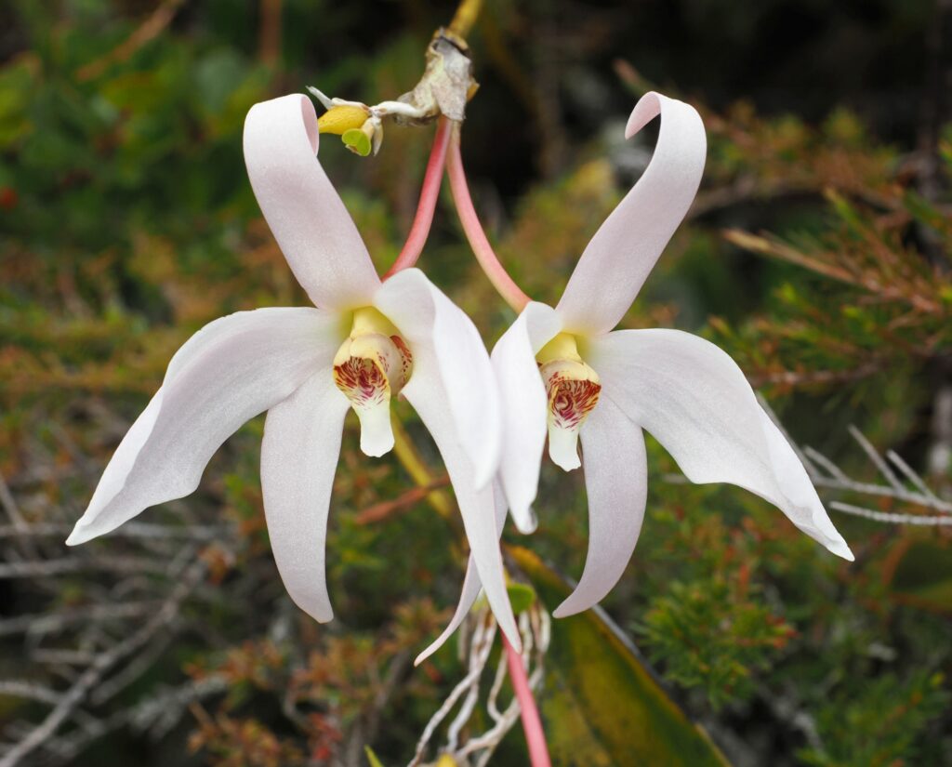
(1) what depth is the curved white petal located at [454, 412] at
a: 16.8 centimetres
b: 29.1 centimetres
c: 9.7 centimetres
Solution: a
(2) How distant is the white orchid flower located at [314, 380] from the reddish plant stem located at [477, 229]?
a: 5.0 centimetres
b: 3.1 centimetres
Solution: b
(3) Can you measure the curved white petal located at [454, 412] to the orchid lip located at [373, 375]?
a: 1.8 centimetres
b: 5.0 centimetres
c: 3.0 centimetres
d: 1.1 centimetres
Solution: c
